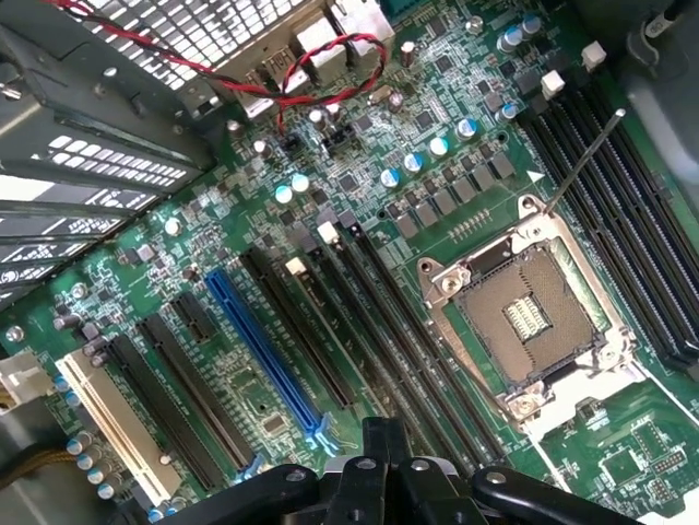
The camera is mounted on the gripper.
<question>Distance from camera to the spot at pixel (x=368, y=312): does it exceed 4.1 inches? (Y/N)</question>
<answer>Y</answer>
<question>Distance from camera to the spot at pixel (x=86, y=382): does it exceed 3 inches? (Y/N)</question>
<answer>Y</answer>
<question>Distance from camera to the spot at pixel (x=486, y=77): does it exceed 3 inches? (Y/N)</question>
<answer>Y</answer>
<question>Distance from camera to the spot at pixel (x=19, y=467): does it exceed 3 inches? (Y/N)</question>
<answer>Y</answer>
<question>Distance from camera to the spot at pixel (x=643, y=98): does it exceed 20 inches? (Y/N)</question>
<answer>N</answer>
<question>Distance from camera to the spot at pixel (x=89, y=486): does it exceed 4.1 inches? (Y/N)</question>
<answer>Y</answer>
